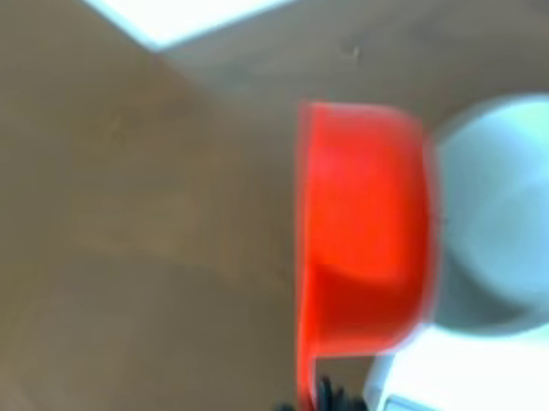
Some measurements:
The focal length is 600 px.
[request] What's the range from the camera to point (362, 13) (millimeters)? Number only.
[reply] 561
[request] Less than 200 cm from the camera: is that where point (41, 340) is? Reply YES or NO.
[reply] YES
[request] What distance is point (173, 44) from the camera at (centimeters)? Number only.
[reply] 89.0
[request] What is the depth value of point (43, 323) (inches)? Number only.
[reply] 30.2
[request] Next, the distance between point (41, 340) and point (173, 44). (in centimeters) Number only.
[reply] 45.1
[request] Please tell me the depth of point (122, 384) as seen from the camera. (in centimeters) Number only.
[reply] 56.3
